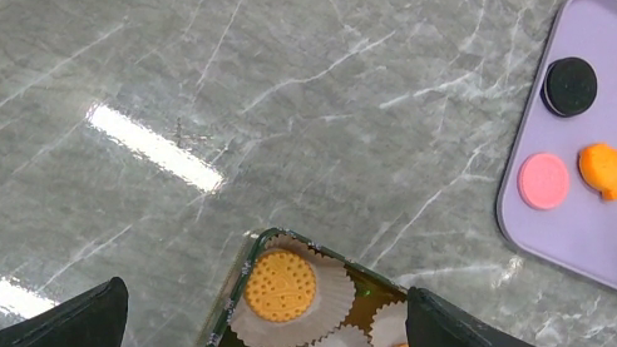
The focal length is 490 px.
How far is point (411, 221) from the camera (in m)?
0.37
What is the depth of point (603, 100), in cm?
40.3
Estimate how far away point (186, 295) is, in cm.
33.0
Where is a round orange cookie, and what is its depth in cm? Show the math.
Pixel: (281, 284)
Edge pixels: (267, 320), (296, 255)
Apparent size = √((296 - 267)² + (320 - 255)²) = 71 px
Actual size ≈ 4.7 cm
Distance = focal length × actual size / apparent size = 490 × 4.7 / 71 = 32.4 cm
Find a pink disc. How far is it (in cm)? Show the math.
Pixel: (543, 181)
Edge pixels: (543, 153), (543, 209)
Apparent size = 209 - 153 = 56 px
Actual size ≈ 4.4 cm
Distance = focal length × actual size / apparent size = 490 × 4.4 / 56 = 38.5 cm
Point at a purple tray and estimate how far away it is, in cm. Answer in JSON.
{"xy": [616, 243], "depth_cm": 40.9}
